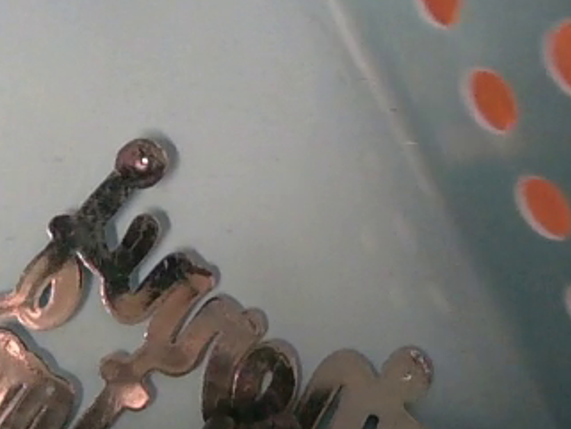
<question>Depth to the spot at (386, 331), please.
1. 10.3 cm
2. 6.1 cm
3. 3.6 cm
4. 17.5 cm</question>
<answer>1</answer>
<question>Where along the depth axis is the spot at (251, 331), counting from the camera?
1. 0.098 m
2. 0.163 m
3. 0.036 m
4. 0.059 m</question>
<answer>1</answer>
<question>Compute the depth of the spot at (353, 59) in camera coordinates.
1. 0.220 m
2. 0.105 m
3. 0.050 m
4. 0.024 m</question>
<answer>2</answer>
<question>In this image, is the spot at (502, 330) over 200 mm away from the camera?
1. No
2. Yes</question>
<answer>1</answer>
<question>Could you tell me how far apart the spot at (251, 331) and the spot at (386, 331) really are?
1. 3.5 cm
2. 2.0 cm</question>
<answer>2</answer>
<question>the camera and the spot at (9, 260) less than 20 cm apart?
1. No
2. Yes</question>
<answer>2</answer>
